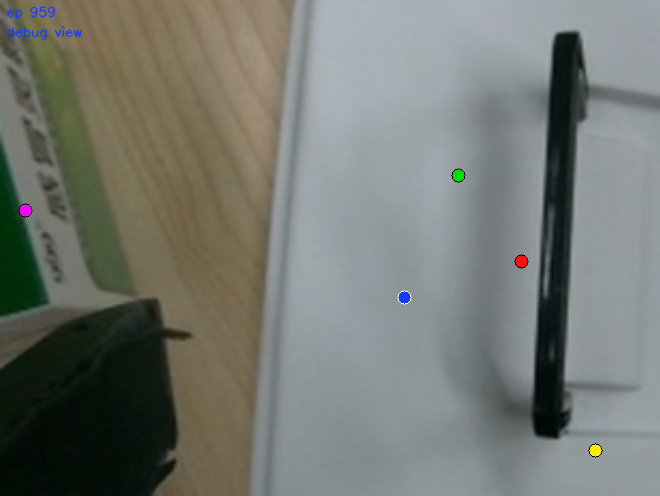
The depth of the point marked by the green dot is 19.2 centimeters.
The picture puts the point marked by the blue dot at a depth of 18.7 centimeters.
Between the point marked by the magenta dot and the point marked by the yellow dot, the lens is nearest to the point marked by the magenta dot.
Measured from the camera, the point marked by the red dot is 19.0 centimeters away.
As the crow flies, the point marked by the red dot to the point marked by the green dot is 3.2 centimeters.
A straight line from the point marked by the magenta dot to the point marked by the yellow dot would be 16.1 centimeters long.
